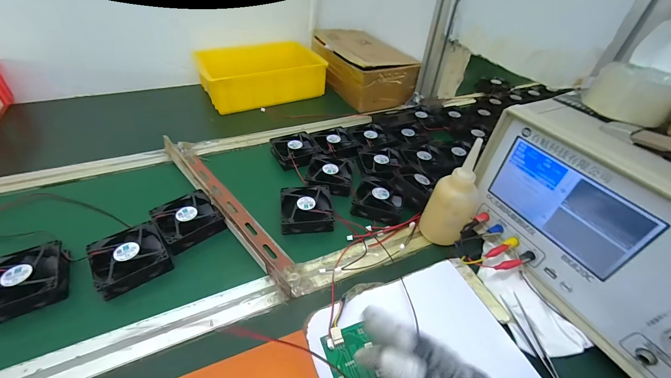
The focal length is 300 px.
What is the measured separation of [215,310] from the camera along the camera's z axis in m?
0.357

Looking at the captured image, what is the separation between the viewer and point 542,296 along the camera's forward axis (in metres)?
0.373

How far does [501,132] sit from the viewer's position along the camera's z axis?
1.241 feet

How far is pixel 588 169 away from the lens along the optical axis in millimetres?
305

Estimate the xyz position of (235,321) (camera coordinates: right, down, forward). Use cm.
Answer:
(-11.6, 15.3, 34.8)

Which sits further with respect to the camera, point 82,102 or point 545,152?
point 82,102

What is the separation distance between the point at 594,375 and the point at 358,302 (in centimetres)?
26.9

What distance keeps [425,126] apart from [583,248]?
16.19 inches

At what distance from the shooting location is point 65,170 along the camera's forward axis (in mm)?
500

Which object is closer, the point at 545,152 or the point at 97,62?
the point at 545,152

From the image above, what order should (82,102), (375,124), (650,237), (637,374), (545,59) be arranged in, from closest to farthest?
(650,237) < (637,374) < (545,59) < (375,124) < (82,102)

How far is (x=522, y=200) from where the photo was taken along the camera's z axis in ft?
1.245

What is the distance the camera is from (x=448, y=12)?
2.024 ft

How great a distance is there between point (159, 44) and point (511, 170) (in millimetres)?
1051

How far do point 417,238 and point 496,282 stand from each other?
4.57 inches

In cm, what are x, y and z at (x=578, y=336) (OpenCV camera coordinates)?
(27.4, 16.6, 33.9)

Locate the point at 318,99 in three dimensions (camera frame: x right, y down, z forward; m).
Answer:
(-0.045, -0.234, 0.785)

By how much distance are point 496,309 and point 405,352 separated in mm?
245

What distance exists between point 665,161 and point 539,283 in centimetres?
18.2

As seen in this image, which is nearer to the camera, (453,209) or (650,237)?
(650,237)

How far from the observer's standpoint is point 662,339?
28.6 cm

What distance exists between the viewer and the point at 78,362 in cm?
30.6

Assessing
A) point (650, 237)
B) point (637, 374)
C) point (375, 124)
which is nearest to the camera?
point (650, 237)
